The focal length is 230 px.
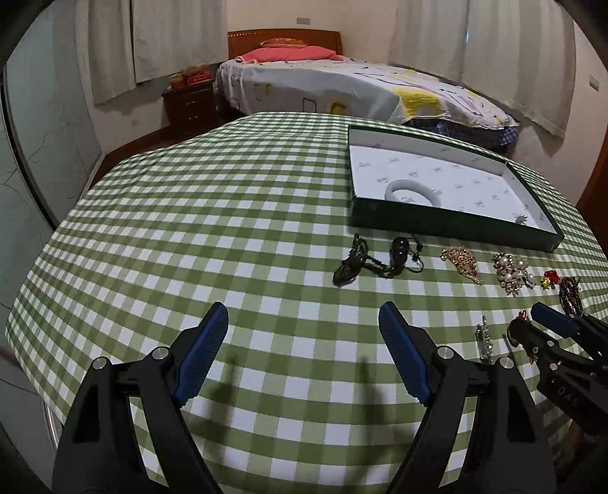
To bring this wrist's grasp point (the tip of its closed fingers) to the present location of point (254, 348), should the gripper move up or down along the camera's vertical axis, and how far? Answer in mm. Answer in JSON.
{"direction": "down", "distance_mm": 35}

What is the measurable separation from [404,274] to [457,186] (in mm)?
208

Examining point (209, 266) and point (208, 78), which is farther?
point (208, 78)

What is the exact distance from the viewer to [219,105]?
1939 millimetres

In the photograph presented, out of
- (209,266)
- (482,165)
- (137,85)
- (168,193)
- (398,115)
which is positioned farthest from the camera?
(137,85)

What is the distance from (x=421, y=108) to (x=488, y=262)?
57.7 cm

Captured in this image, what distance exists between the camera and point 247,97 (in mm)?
1324

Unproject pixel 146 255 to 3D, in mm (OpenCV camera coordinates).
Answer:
(-161, 11, 199)

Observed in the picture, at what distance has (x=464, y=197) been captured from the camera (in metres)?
0.268

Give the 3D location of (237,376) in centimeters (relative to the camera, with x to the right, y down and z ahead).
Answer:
(-4.3, 8.5, 13.1)

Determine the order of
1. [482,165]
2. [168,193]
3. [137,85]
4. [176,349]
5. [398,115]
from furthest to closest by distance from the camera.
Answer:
1. [137,85]
2. [398,115]
3. [482,165]
4. [168,193]
5. [176,349]

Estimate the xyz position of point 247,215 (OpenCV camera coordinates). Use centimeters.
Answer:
(-5.9, -3.1, 23.8)

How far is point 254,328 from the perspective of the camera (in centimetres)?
15.5

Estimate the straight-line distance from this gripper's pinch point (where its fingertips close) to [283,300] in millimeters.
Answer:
44

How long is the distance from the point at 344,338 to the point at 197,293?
11.9 cm

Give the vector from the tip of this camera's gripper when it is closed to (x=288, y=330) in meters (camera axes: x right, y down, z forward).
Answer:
(-0.011, 0.024, 0.025)

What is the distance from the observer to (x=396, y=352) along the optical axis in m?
0.088

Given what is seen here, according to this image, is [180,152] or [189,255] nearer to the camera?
[189,255]

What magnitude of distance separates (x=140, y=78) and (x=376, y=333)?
242.2 cm

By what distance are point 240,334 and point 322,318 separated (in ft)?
0.196

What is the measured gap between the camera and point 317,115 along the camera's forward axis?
537 millimetres

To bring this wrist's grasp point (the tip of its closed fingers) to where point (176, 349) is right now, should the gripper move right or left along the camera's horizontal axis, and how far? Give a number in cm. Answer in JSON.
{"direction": "left", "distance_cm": 4.8}

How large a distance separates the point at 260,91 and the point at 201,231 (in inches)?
49.84

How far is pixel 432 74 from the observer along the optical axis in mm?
1344

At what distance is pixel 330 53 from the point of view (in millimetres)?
1678

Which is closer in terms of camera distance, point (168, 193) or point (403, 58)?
point (168, 193)

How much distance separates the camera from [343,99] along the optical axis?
654 millimetres
